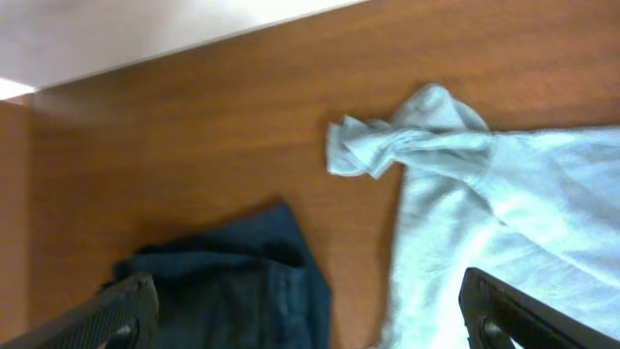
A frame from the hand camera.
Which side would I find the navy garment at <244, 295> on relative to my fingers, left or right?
Hmm, left.
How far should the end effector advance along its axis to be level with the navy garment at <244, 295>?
That'd be 16 centimeters.
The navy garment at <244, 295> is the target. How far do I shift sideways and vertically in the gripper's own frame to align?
Go 7 centimeters left and 18 centimeters down.
